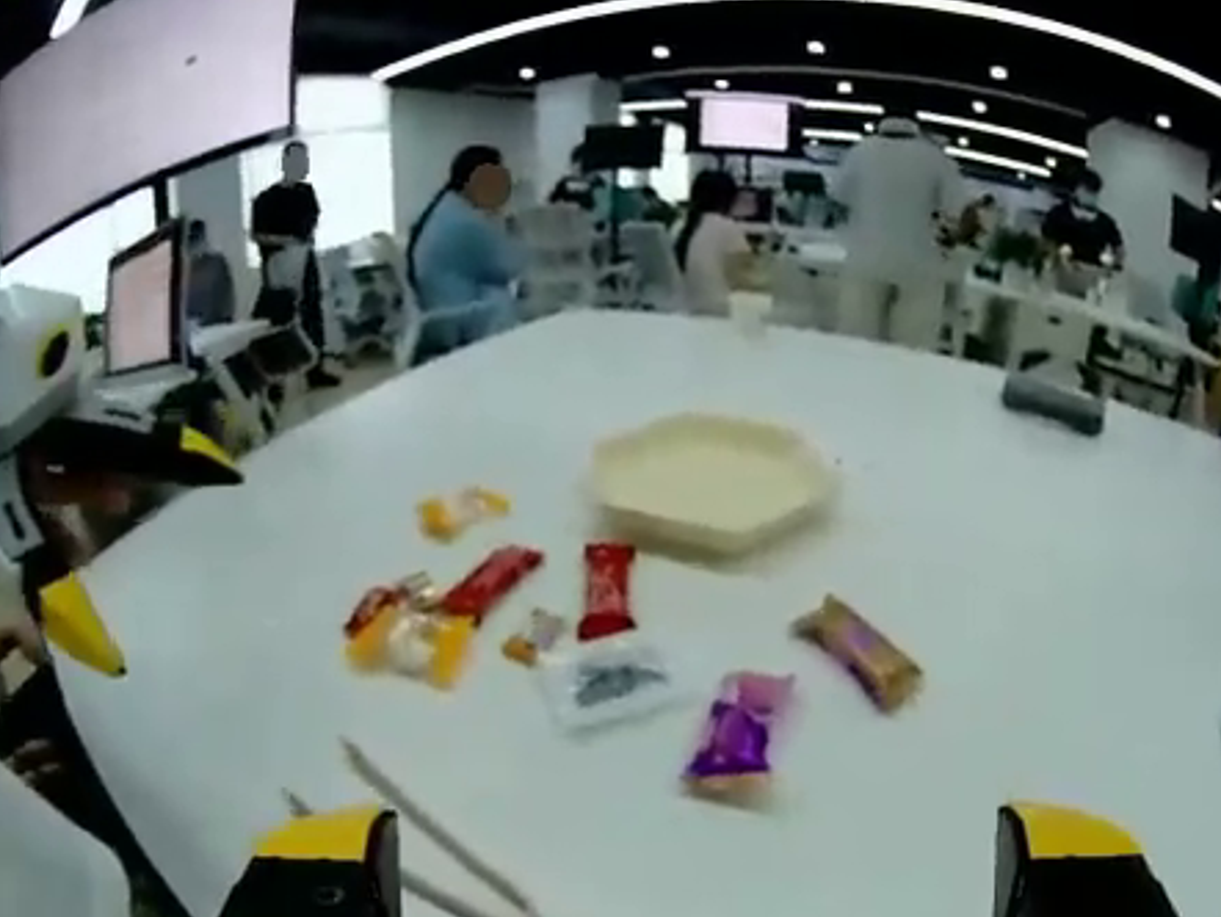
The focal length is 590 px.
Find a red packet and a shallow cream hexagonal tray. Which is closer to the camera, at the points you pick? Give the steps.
Red packet: pixel (606, 562), depth ≈ 39.9 cm
Shallow cream hexagonal tray: pixel (691, 481), depth ≈ 51.5 cm
Comparison: 39.9 < 51.5
Answer: red packet
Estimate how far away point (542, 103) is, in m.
4.90
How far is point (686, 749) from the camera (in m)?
0.29
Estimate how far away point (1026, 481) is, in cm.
56.8
